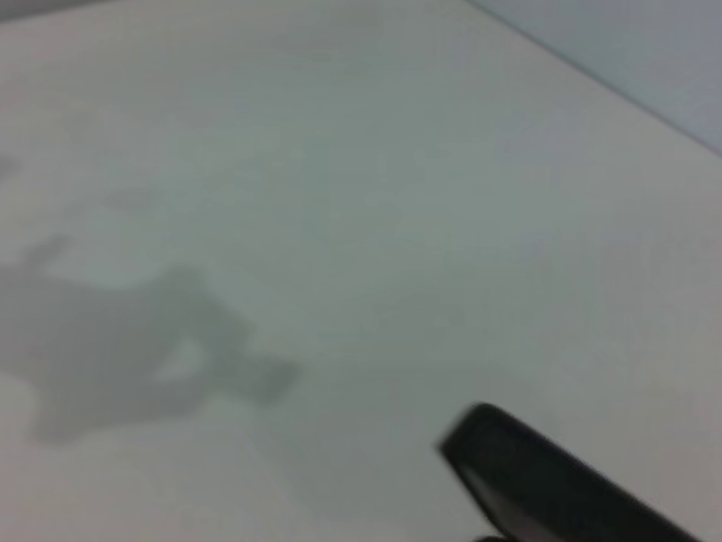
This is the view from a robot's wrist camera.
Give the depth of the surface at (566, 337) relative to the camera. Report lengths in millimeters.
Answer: 347
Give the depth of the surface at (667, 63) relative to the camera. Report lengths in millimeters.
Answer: 453
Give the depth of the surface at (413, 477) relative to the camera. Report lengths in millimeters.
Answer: 292
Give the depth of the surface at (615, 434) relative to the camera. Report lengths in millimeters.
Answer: 308
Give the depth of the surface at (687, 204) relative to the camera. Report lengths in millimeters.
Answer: 417
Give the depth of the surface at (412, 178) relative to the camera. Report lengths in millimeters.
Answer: 435
